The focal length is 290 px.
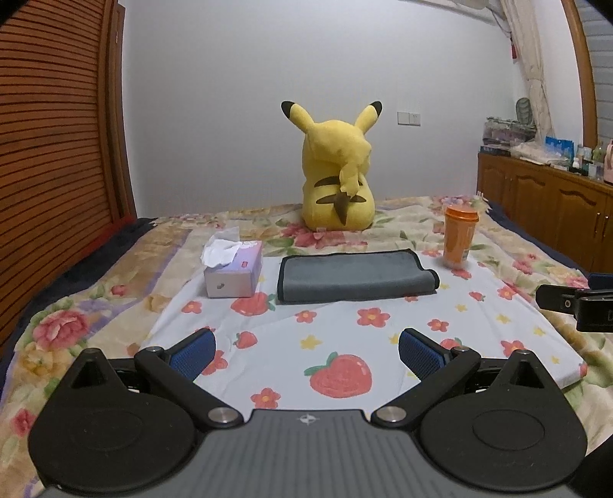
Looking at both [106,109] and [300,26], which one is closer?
[106,109]

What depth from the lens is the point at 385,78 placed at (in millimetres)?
1548

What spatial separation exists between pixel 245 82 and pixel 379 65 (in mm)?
883

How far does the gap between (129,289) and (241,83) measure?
60.81 inches

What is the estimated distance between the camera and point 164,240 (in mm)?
804

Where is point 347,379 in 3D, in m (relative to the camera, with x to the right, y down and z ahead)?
(0.046, 0.140, 0.328)

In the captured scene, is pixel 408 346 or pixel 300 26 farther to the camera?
pixel 300 26

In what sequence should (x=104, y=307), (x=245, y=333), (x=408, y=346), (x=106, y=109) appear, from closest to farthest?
(x=408, y=346) → (x=245, y=333) → (x=104, y=307) → (x=106, y=109)

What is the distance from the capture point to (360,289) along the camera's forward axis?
496 millimetres

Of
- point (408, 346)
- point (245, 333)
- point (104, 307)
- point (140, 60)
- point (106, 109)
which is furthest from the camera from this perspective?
point (140, 60)

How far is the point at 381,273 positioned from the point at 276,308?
8.64 inches

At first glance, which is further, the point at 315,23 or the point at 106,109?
the point at 315,23

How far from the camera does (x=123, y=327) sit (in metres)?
0.428

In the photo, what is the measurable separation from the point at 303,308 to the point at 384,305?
0.138m

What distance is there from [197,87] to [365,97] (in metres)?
1.100

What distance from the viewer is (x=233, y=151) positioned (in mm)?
1697

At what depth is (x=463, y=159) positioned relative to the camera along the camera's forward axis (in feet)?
5.862

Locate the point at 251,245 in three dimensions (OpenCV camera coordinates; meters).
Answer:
(-0.123, -0.041, 0.598)

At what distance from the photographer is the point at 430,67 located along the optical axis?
1.501m

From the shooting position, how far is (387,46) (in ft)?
4.730

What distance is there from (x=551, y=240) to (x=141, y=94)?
271.3 cm

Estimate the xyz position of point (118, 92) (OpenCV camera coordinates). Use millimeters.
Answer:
(-1308, -1184, 1355)

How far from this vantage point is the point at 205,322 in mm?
442
